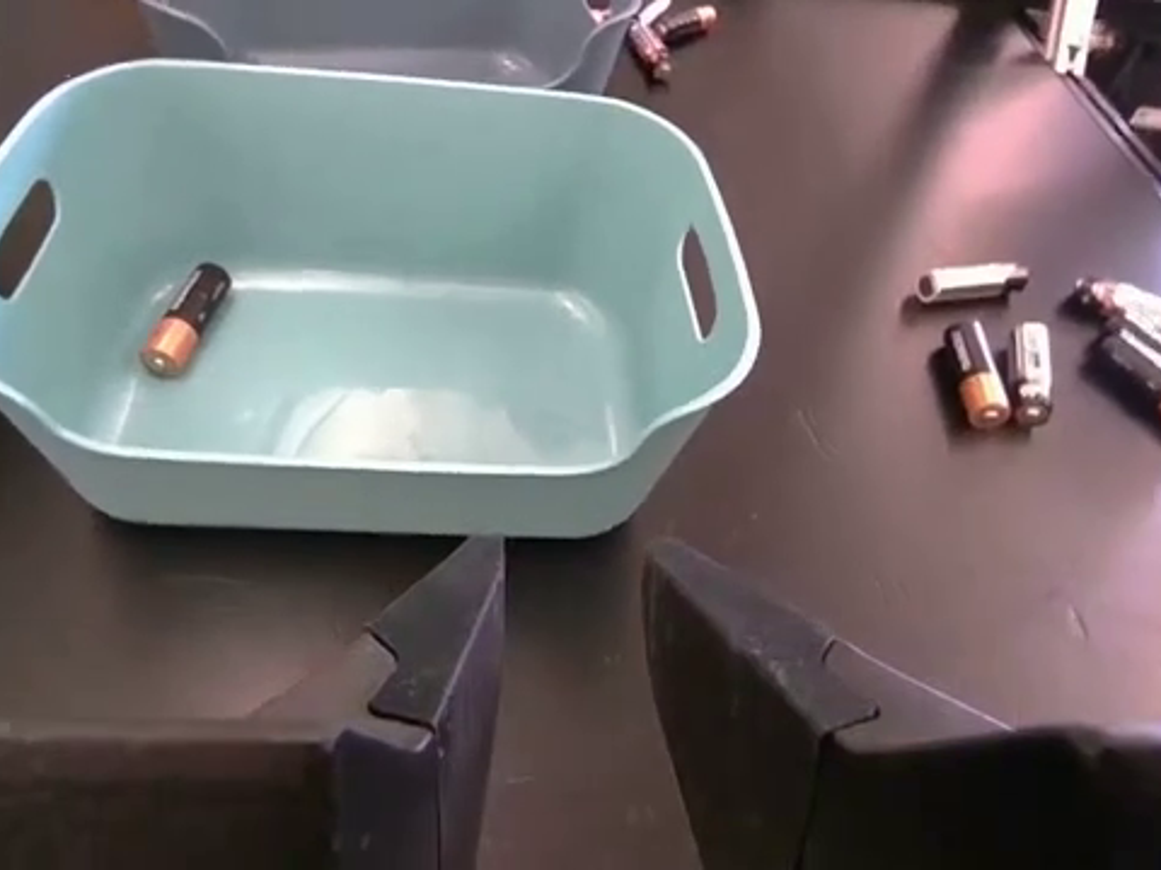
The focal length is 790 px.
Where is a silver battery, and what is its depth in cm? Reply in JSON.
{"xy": [1031, 363], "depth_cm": 30.5}
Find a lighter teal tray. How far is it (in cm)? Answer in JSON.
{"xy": [455, 383], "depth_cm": 27.9}
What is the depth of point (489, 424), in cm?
26.8
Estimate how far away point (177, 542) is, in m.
0.233
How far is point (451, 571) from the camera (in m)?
0.091
